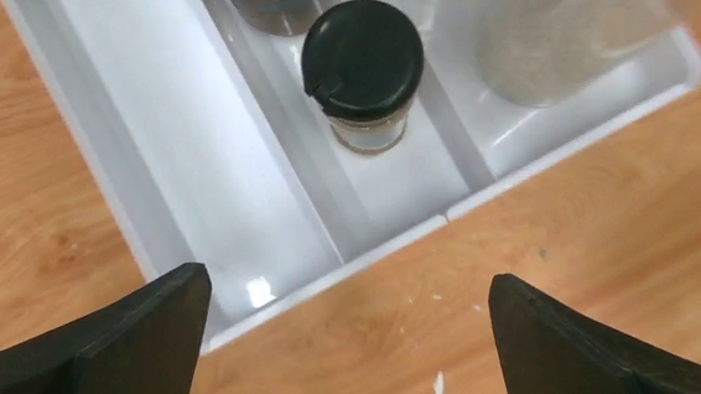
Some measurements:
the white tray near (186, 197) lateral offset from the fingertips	left: 8.7 cm
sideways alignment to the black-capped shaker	right: 0.4 cm
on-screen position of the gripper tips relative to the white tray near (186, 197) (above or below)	below
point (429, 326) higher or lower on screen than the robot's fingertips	lower
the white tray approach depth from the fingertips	10.6 cm
